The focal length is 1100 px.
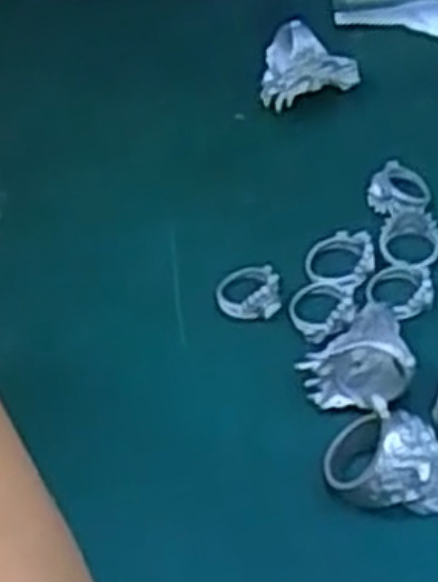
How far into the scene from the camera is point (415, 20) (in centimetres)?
46.0

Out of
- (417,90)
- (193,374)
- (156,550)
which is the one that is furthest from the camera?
(417,90)

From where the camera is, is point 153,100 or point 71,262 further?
point 153,100

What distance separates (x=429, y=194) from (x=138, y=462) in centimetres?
14.5

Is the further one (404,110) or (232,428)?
(404,110)

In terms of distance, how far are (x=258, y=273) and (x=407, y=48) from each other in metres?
0.14

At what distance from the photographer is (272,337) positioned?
36.0 cm

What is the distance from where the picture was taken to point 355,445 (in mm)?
318

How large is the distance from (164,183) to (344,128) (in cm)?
7.3

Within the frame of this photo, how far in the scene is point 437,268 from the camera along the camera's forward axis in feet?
1.21

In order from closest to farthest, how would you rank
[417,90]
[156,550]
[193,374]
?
[156,550], [193,374], [417,90]

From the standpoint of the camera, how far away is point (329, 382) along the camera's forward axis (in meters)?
0.34

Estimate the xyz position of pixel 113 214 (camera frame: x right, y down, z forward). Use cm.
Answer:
(-3.9, -2.8, 40.5)

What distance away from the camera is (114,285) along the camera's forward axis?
382mm

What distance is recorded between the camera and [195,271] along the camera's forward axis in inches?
15.03

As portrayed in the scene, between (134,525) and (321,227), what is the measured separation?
0.421 feet

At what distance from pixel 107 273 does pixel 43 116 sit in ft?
0.32

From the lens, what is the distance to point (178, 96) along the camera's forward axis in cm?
44.6

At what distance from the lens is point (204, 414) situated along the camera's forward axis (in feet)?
1.12

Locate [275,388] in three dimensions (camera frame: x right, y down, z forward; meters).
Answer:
(0.018, 0.031, 0.343)

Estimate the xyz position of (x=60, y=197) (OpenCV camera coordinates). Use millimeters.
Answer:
(-59, -35, 416)

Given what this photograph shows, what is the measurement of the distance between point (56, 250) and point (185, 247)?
0.05 m

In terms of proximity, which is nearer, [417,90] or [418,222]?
[418,222]
